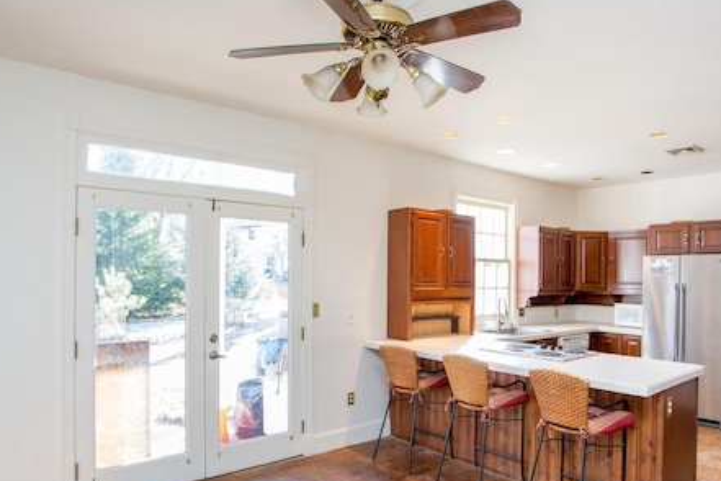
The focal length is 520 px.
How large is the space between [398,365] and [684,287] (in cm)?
339

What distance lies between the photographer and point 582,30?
264 centimetres

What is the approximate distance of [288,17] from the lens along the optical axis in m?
2.65

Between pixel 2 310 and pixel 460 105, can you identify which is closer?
pixel 2 310

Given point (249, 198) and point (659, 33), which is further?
point (249, 198)

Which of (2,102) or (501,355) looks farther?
(501,355)

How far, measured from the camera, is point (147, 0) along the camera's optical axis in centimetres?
253

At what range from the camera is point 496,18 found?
6.44ft

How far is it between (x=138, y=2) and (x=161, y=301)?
1.93 metres

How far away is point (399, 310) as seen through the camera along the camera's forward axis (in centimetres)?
474

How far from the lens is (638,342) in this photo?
5.82m

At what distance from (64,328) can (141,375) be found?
572 millimetres

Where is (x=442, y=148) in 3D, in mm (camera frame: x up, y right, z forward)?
(877, 797, 5060)

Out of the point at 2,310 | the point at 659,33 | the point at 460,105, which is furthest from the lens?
the point at 460,105

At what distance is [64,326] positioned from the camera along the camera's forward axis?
3.32 meters

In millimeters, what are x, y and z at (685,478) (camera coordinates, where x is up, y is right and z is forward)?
(-1544, 2114, 3159)

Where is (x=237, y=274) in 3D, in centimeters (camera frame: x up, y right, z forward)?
(-27, -93, 405)

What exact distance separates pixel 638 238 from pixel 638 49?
4.01 metres

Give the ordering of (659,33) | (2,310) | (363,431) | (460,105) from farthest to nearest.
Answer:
(363,431) → (460,105) → (2,310) → (659,33)

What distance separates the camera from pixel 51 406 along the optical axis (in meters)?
3.25

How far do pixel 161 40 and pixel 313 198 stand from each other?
5.88 ft

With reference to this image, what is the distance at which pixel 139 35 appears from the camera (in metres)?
2.89

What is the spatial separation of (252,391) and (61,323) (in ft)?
4.65
